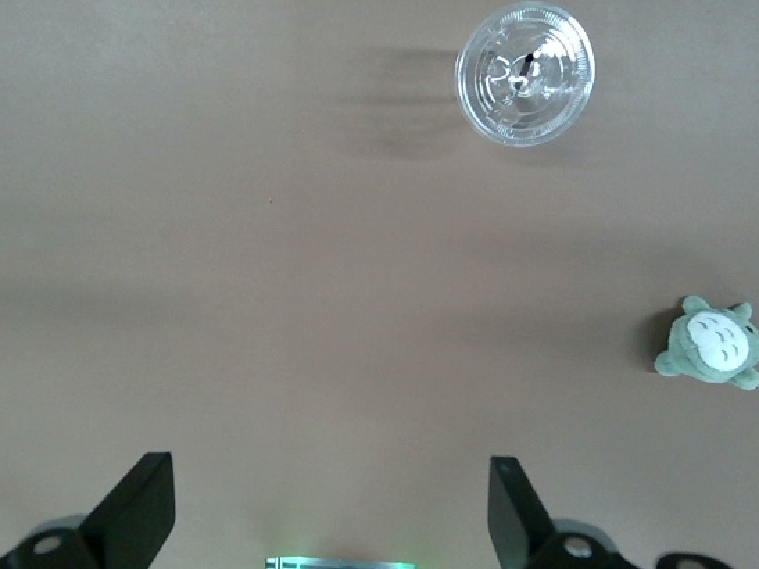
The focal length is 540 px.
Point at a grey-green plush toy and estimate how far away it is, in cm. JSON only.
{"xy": [716, 347], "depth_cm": 54.2}
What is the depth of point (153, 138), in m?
0.532
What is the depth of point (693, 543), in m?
0.681
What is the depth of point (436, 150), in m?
0.537
